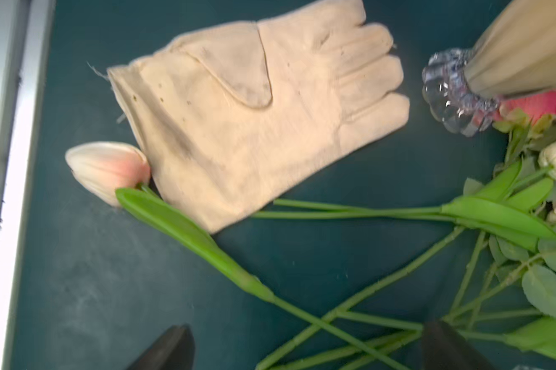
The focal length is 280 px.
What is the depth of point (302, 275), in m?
0.23
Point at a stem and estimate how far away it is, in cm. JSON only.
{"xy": [394, 277], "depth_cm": 25.1}
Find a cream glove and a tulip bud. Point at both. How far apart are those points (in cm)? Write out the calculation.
Cream glove: pixel (251, 102), depth ≈ 23.9 cm
Tulip bud: pixel (108, 165), depth ≈ 18.4 cm
Offset in the image plane ≈ 9.9 cm
Depth offset = 23.9 - 18.4 = 5.5 cm
Total distance = sqrt(offset in the image plane^2 + depth offset^2) = sqrt(9.9^2 + 5.5^2) = 11.3 cm
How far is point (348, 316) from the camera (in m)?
0.23
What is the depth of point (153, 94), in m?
0.22
